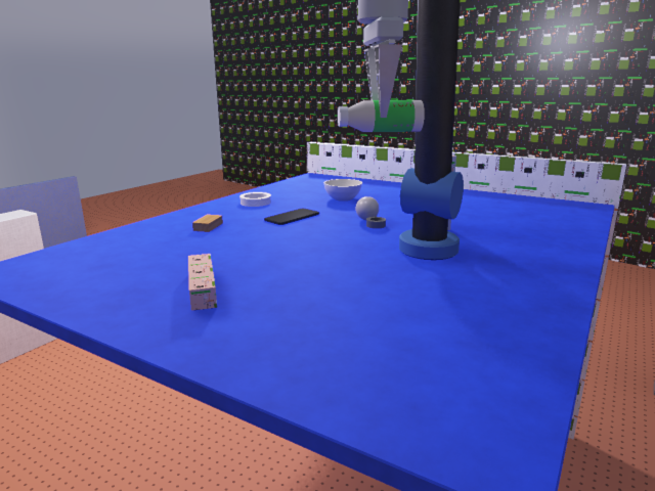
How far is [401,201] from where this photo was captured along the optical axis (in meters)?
1.073

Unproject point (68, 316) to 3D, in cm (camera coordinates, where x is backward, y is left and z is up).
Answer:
(-82.1, 43.8, -12.0)

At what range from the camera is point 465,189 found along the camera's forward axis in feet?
5.732

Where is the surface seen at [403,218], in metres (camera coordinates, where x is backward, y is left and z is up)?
(-1.390, -0.218, 0.078)

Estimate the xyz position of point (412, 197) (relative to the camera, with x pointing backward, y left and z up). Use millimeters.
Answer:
(-1055, -186, 103)

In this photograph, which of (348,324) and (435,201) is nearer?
(348,324)

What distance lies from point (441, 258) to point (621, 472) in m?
1.214

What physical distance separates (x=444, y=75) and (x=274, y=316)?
1.865ft

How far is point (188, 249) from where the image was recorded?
45.17 inches

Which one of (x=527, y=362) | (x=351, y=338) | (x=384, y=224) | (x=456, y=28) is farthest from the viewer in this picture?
(x=384, y=224)

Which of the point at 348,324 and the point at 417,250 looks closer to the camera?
the point at 348,324

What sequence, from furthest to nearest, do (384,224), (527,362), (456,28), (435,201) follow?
(384,224) → (435,201) → (456,28) → (527,362)

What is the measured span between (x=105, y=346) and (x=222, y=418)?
4.310 feet

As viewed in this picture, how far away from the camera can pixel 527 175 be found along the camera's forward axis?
64.28 inches

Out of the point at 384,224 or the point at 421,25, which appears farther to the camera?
the point at 384,224

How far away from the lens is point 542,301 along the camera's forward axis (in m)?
0.866

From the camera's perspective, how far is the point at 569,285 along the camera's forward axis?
930 mm

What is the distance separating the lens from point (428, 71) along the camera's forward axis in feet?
3.120

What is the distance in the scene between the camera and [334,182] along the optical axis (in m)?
1.654

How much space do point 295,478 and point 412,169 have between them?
1.144 m

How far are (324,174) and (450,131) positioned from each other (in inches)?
42.59

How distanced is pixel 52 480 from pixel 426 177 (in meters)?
1.591

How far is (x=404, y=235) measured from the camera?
112.0 centimetres
